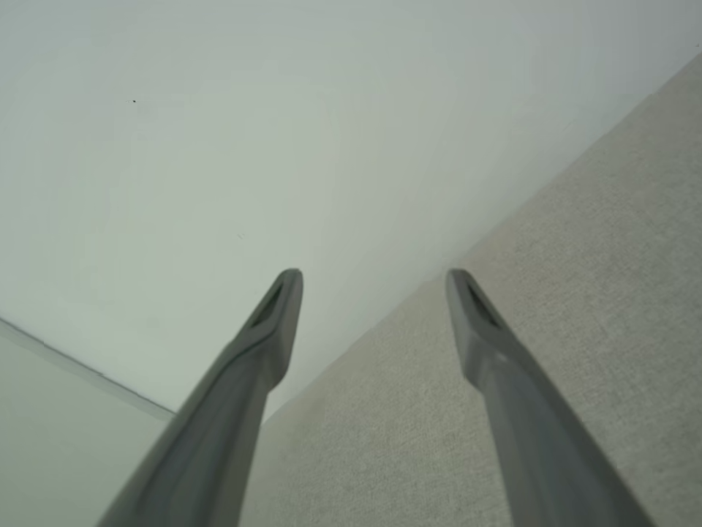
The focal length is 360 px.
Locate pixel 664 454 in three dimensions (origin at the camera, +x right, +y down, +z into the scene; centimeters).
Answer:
(14.9, 9.1, 15.5)

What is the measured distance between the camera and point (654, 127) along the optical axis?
0.301 m

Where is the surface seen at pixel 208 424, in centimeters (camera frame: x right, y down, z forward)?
(-2.6, 2.9, 6.5)

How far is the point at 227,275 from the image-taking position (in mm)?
754

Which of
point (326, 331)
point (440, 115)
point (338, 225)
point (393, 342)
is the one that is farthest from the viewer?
point (326, 331)

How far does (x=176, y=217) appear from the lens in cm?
70.5

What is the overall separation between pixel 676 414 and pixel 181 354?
3.136 ft

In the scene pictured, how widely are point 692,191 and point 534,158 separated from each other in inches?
13.39

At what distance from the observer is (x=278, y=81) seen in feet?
1.801

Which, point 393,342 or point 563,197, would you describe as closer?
point 563,197

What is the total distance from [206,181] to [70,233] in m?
0.361

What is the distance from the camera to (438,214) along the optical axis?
61.3cm

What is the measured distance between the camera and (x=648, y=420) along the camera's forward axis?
169 mm

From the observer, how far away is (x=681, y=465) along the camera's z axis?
0.484ft

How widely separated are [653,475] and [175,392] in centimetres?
107.0

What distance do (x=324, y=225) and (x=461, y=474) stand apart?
48.8 centimetres

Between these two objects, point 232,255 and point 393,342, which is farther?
point 232,255

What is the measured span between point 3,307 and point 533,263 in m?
1.225

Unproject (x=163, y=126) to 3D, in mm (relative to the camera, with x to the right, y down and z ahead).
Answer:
(-322, -235, 616)

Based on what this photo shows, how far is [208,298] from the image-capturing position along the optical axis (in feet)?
2.605

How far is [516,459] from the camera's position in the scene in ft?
0.202

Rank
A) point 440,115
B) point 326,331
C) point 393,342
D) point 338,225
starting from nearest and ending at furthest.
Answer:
point 393,342, point 440,115, point 338,225, point 326,331

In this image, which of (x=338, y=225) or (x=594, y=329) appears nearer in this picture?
(x=594, y=329)
